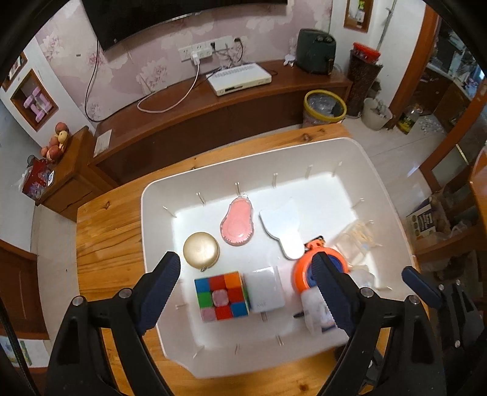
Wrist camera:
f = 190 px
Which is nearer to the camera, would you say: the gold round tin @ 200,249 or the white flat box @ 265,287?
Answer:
white flat box
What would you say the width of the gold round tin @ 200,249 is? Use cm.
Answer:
5.4
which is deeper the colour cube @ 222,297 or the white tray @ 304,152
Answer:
white tray
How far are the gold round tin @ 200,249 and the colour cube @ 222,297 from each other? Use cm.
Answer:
8.2
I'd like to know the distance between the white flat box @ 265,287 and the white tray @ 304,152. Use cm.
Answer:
18.7
